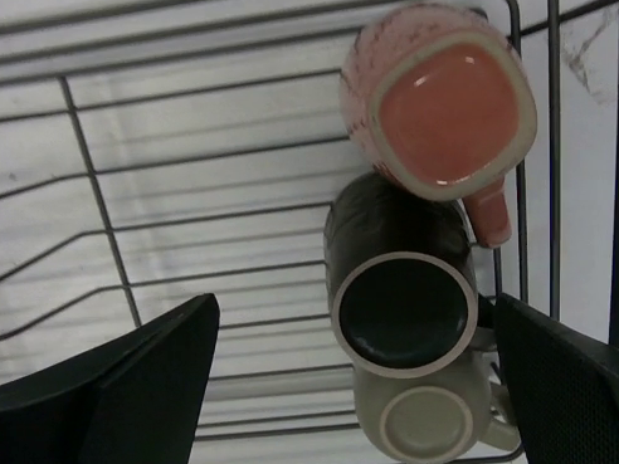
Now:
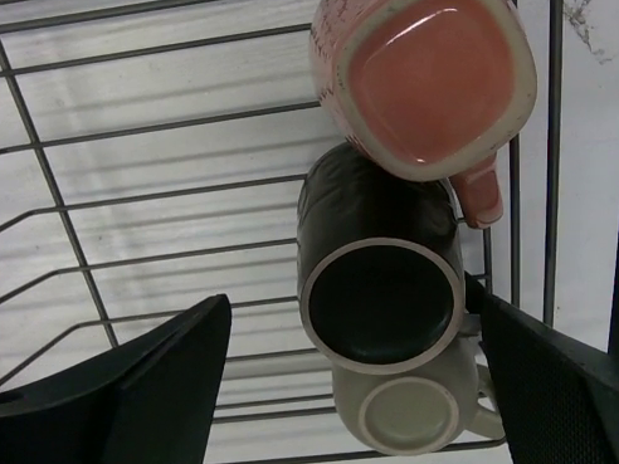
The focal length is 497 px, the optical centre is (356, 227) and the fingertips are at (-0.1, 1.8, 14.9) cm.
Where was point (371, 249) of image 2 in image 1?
[394, 262]
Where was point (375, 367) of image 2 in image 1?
[397, 371]
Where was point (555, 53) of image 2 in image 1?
[554, 94]
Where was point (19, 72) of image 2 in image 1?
[80, 109]
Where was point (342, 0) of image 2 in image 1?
[372, 51]
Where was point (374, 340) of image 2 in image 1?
[396, 344]
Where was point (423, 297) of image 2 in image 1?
[440, 306]
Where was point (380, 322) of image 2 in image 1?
[402, 329]
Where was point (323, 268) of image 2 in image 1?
[352, 279]
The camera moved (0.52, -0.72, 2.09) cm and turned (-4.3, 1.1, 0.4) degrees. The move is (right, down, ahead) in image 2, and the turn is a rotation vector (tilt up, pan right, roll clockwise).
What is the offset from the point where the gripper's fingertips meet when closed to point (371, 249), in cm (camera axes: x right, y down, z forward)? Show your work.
Match in image 1: (394, 262)
Lens distortion: small
Without the rotation = (394, 262) rotated by (4.3, -1.1, -0.4) degrees = (384, 224)
Disparity in y = 224 - 249 = -25 px
Pixels from centre = 224 - 227 = -3 px
Depth = (focal length * move down - pixels from centre * move ahead) / disparity = (497 * (-0.72) - (-3) * 2.09) / (-25) = (-357.84 - (-6.27)) / (-25) = -351.57 / (-25) = 14.1 cm
Right of the camera = (x - centre x) * depth / focal length = (371 - 356) * 14.1 / 497 = 0.4 cm
Down from the camera = (y - centre y) * depth / focal length = (249 - 227) * 14.1 / 497 = 0.6 cm
From the fingertips = (right, down, depth) - fingertips = (0.4, 0.6, 14.1) - (-0.1, 1.8, 14.9) = (0.5, -1.2, -0.8) cm
Between the fingers? maybe
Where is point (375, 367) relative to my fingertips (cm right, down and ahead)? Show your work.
Match in image 1: (397, 371)
Lens distortion: small
Without the rotation = (397, 371) rotated by (4.3, -1.1, -0.4) degrees = (388, 331)
Disparity in y = 331 - 367 = -36 px
Pixels from centre = 331 - 227 = 104 px
Depth = (focal length * move down - pixels from centre * move ahead) / disparity = (497 * (-0.72) - 104 * 2.09) / (-36) = (-357.84 - 217.36) / (-36) = -575.2 / (-36) = 16.0 cm
Right of the camera = (x - centre x) * depth / focal length = (375 - 356) * 16.0 / 497 = 0.6 cm
Down from the camera = (y - centre y) * depth / focal length = (367 - 227) * 16.0 / 497 = 4.5 cm
From the fingertips = (right, down, depth) - fingertips = (0.6, 4.5, 16.0) - (-0.1, 1.8, 14.9) = (0.7, 2.7, 1.1) cm
Between the fingers? no
